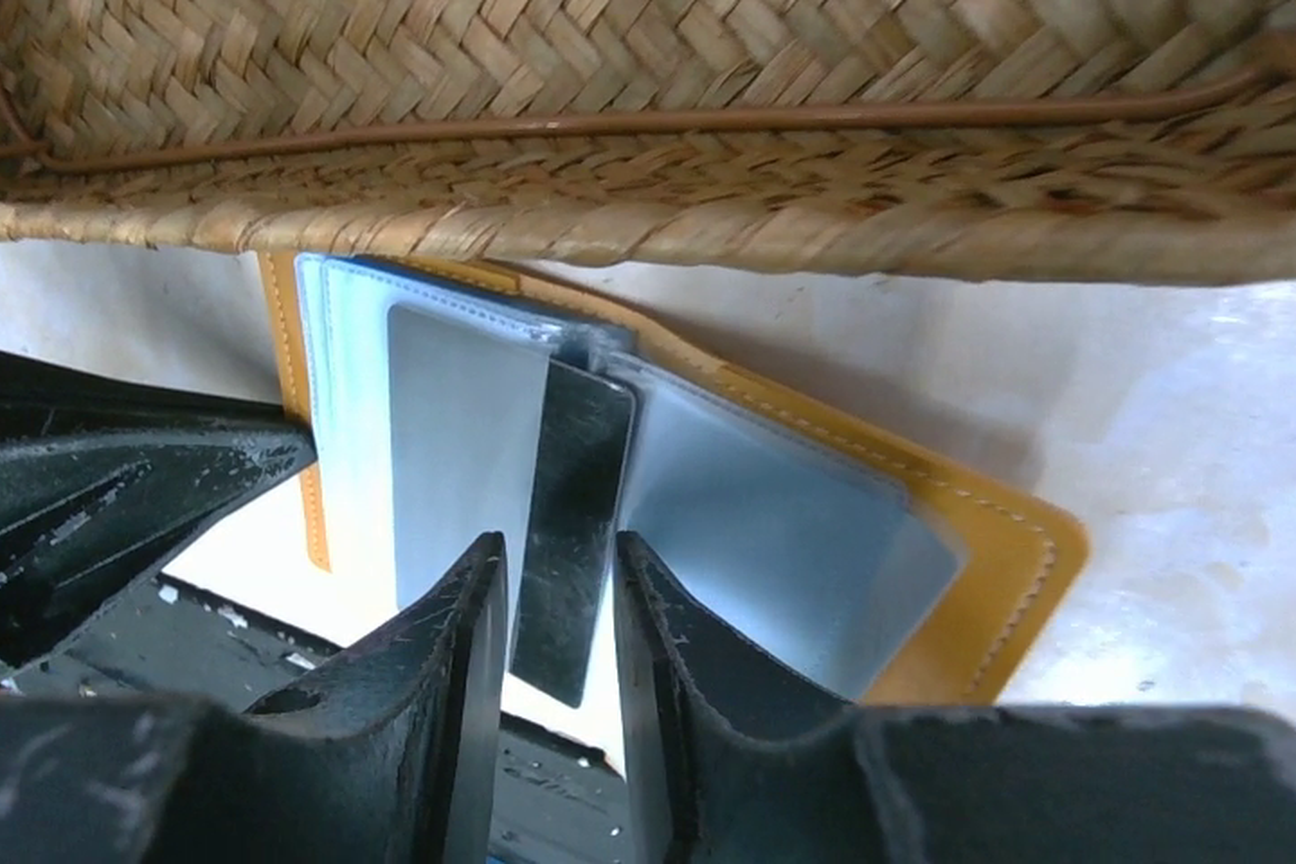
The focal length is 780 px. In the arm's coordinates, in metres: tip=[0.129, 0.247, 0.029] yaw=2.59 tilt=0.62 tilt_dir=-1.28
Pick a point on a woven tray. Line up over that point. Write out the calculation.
Woven tray: pixel (1156, 179)
Spot straight below the gripper: (581, 523)
Gap right in the image ≈ 0.071 m
Gap up in the image ≈ 0.077 m
Image right, in the arm's axes = (cos(yaw), sin(yaw)) = (cos(2.59), sin(2.59)) = (-0.852, 0.524)
Image up, in the arm's axes = (-sin(yaw), cos(yaw)) = (-0.524, -0.852)
Move = gap right × image right + gap up × image up = 0.071 × (-0.852, 0.524) + 0.077 × (-0.524, -0.852) = (-0.101, -0.028) m
Goal = tip + move = (0.129, 0.247) + (-0.101, -0.028) = (0.028, 0.219) m
Length of the move = √((-0.101)² + (-0.028)²) = 0.105 m
Lined up before the move (within 0.02 m)? 0.105 ≥ 0.02, so no
